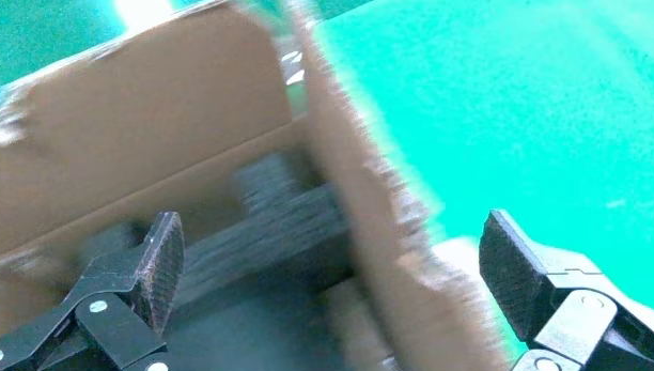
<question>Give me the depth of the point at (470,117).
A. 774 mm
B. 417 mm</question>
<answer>B.</answer>
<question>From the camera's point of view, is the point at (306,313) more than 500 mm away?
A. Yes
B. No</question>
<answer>B.</answer>
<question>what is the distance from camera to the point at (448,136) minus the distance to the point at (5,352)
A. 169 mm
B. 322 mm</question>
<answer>B.</answer>
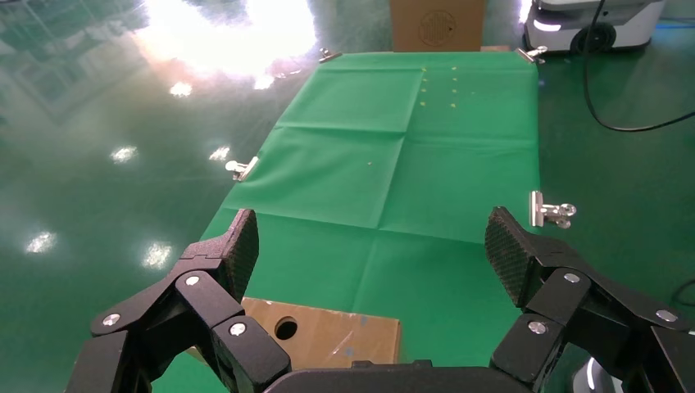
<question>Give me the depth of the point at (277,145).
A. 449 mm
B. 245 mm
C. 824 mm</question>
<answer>C.</answer>
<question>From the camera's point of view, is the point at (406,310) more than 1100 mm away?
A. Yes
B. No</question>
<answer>B.</answer>
